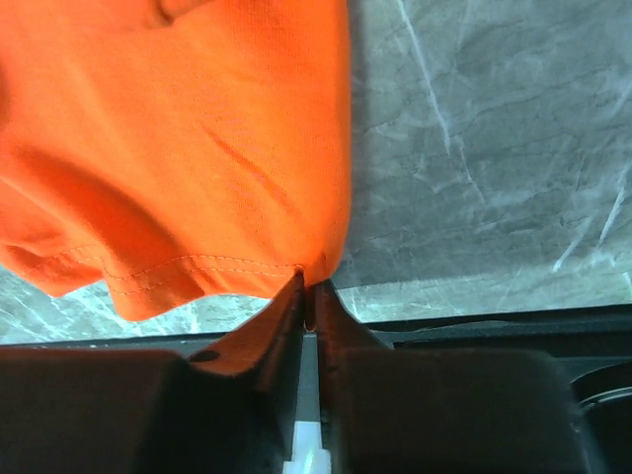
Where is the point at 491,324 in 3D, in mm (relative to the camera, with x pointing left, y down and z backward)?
(-65, 35, -151)

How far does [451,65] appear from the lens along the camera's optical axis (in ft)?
0.266

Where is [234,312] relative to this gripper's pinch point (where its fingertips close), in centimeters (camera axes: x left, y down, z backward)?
(3.7, 1.8, -3.2)

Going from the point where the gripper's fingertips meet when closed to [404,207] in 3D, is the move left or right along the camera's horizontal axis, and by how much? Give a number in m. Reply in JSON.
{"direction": "right", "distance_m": 0.029}

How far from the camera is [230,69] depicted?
0.293 feet

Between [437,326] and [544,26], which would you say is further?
[437,326]

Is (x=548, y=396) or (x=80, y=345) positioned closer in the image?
(x=548, y=396)

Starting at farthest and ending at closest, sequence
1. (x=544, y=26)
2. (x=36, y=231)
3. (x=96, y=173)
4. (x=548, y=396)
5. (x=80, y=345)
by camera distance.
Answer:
(x=80, y=345) > (x=36, y=231) > (x=96, y=173) > (x=544, y=26) > (x=548, y=396)

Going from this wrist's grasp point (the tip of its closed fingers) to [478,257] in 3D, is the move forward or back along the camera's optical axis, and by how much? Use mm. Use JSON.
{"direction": "back", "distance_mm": 26}

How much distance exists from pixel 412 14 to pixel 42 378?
0.266 feet

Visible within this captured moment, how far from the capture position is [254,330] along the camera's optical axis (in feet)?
0.296

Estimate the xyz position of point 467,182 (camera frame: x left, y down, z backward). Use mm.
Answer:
(-38, -14, -103)

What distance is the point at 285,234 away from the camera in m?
0.127

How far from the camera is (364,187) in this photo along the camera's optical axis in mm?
110

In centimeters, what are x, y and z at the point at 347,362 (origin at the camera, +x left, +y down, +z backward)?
(-0.2, 1.1, -3.3)

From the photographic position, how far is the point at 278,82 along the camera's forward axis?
0.289 ft

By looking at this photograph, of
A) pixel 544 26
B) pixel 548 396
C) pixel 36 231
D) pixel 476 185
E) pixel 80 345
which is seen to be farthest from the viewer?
pixel 80 345

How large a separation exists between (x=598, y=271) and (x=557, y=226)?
0.083ft

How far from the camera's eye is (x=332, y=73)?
8.5 centimetres

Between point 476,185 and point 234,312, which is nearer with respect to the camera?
point 476,185

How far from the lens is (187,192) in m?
0.122

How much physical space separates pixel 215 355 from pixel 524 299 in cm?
11.0

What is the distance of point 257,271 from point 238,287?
0.015 meters

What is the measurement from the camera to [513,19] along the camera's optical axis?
0.073 m

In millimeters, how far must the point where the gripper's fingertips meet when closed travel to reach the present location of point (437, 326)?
56

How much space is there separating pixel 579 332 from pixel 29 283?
0.255 meters

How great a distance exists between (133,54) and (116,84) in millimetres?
11
